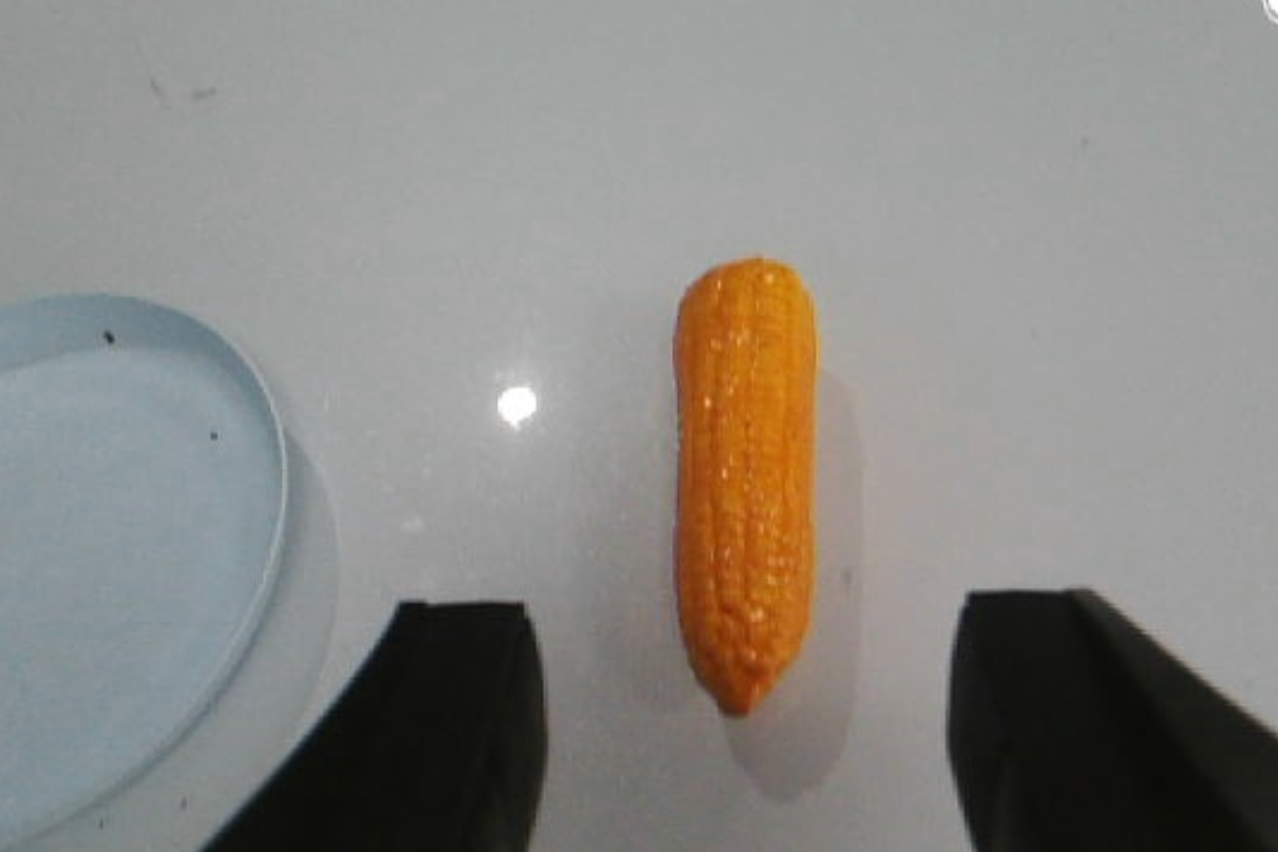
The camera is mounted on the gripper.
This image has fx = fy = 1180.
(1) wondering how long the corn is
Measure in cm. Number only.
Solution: 13.2
